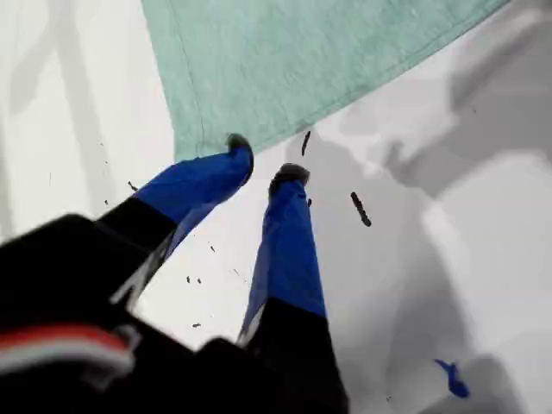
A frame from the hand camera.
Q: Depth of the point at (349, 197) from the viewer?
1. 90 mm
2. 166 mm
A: 2.
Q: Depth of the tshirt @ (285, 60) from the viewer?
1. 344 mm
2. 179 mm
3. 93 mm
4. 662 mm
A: 2.
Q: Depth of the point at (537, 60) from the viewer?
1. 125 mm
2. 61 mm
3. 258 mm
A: 1.
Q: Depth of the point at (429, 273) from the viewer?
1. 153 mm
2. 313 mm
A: 1.
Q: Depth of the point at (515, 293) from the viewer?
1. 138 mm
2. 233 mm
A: 1.
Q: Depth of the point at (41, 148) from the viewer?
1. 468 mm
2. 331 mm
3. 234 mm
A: 2.
